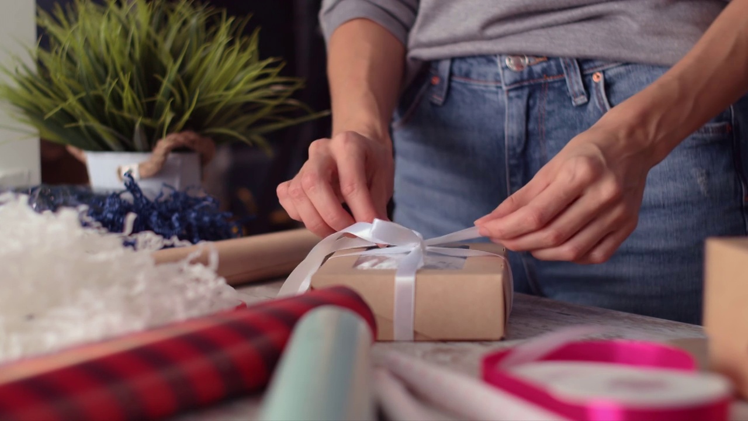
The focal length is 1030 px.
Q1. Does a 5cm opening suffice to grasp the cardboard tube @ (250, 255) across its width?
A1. yes

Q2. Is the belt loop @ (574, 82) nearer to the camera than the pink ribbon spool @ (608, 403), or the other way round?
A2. the pink ribbon spool

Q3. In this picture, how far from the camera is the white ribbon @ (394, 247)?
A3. 79.5cm

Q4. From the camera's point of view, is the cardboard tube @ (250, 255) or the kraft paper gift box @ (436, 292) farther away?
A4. the cardboard tube

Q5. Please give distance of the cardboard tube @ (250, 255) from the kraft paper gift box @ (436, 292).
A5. 23.3cm

